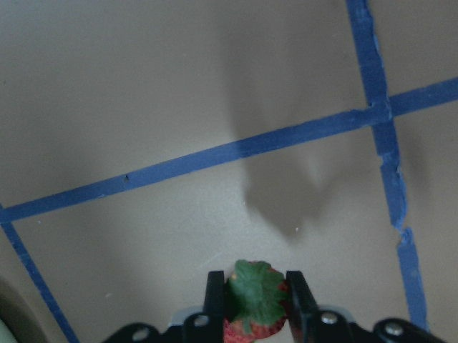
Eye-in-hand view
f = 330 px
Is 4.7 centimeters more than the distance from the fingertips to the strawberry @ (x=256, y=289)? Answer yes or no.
Yes
